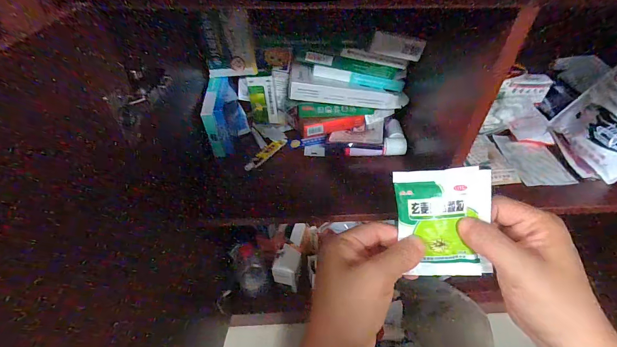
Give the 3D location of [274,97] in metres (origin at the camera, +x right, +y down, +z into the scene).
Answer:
(-0.071, -0.157, 0.638)

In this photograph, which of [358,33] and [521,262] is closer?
[521,262]

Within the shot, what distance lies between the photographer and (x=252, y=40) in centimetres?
56.7

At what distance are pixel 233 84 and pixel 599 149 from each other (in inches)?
28.37

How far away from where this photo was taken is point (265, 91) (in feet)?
2.033

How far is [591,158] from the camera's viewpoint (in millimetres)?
572

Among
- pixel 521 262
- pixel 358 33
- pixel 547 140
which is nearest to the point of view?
pixel 521 262

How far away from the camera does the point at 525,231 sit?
0.715 feet

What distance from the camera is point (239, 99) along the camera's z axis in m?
0.668

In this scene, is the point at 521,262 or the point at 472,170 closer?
the point at 521,262

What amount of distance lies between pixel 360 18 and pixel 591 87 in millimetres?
501

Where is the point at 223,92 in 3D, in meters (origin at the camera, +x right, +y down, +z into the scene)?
(-0.162, -0.155, 0.589)

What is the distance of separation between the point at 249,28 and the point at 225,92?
125 millimetres

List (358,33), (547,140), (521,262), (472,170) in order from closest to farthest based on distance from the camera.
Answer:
(521,262) < (472,170) < (358,33) < (547,140)

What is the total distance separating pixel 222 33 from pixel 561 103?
73.5cm

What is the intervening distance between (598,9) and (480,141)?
0.313 metres

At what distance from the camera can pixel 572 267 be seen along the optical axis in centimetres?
20.0

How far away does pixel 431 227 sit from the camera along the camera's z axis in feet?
0.757

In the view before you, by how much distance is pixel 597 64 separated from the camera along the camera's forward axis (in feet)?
1.965

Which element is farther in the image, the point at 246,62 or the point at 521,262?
the point at 246,62

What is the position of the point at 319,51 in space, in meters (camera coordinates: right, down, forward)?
(0.020, -0.224, 0.565)

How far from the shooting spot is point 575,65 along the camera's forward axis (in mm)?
632

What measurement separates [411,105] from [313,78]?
19.3 centimetres
